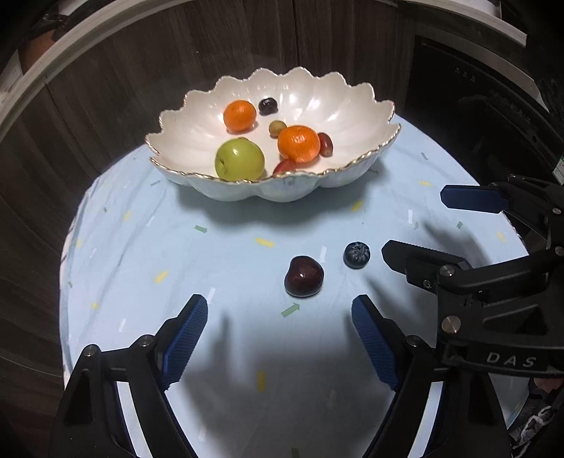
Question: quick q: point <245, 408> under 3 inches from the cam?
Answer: No.

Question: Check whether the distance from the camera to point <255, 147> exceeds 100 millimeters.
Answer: Yes.

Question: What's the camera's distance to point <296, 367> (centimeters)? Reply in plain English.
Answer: The depth of point <296, 367> is 13 centimeters.

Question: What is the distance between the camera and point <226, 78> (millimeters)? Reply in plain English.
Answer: Relative to the camera, point <226, 78> sits at a depth of 267 millimeters.

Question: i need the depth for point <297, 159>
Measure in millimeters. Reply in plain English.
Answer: Along the camera's viewing axis, point <297, 159> is 209 millimeters out.

